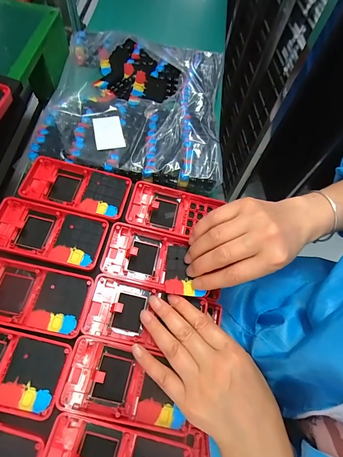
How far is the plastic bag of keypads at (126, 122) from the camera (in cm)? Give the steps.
Edge pixels: (35, 133), (221, 172)
Physical span ~ 32.3 cm
Span in pixels = sqrt((221 - 35)**2 + (172 - 133)**2) = 190 px
Focal length ~ 270 px
Distance from the camera = focal length * physical span / span in pixels = 270 * 32.3 / 190 = 45.9 cm
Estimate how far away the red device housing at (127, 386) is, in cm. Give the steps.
Edge pixels: (61, 393), (186, 421)
Physical span ~ 12.0 cm
Span in pixels = sqrt((186 - 61)**2 + (421 - 393)**2) = 128 px
Distance from the camera = focal length * physical span / span in pixels = 270 * 12.0 / 128 = 25.3 cm
